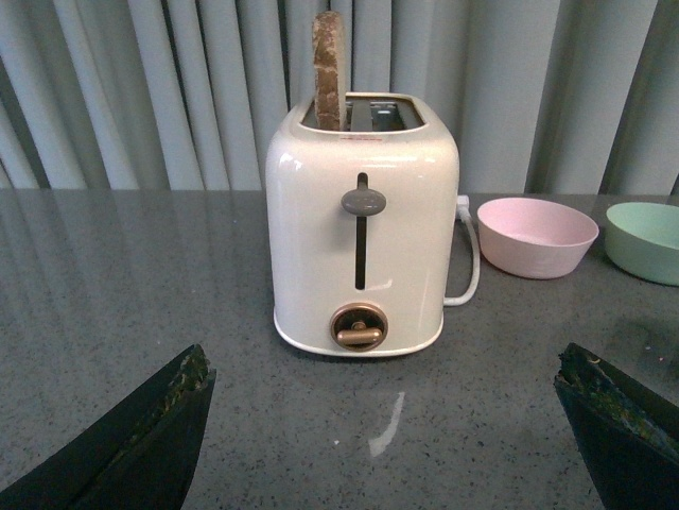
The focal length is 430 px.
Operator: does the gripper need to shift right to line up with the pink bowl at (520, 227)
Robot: yes
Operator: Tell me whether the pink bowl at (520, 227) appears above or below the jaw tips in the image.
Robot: above
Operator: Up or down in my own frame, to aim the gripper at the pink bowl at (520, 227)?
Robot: down
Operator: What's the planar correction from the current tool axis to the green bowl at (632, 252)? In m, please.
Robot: right: 0.277 m, down: 0.127 m
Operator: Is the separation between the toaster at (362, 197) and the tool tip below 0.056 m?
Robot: no
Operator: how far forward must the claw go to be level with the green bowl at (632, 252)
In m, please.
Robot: 0.279 m
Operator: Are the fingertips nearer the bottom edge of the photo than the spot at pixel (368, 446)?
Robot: no
